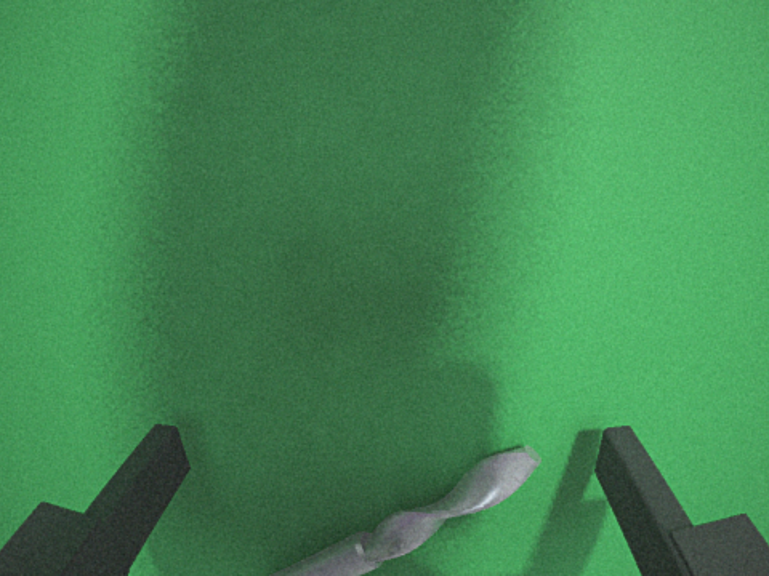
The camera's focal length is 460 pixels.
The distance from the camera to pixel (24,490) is 4.9 inches.
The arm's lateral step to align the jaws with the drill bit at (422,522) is 0.3 inches to the right.
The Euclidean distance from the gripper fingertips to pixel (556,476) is 2.0 inches.
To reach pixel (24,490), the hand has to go left.
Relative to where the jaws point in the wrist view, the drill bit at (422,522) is 0.9 inches down.
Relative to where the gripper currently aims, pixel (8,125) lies 4.3 inches to the left and 3.4 inches up.
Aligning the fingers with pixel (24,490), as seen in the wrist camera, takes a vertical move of 1.9 inches down.
